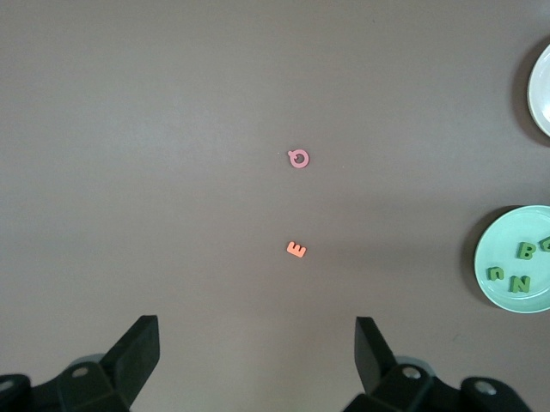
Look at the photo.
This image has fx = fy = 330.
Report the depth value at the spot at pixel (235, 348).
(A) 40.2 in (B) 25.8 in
B
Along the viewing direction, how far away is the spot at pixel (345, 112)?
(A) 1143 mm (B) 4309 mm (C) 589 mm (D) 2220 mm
C
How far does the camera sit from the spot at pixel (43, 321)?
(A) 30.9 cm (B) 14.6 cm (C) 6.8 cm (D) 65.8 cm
D
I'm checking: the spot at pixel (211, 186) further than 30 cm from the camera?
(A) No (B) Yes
B
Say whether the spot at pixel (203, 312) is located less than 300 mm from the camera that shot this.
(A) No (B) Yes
A
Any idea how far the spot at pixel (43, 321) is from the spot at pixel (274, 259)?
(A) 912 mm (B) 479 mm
B
